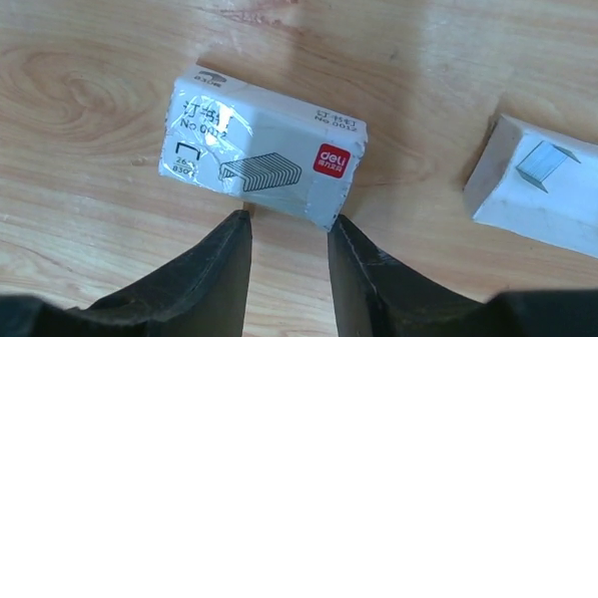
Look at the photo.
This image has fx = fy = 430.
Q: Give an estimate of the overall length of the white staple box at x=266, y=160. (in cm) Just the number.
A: 5.3
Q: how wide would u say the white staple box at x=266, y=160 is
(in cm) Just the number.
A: 3.2
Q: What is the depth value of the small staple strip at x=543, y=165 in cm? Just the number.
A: 12.9
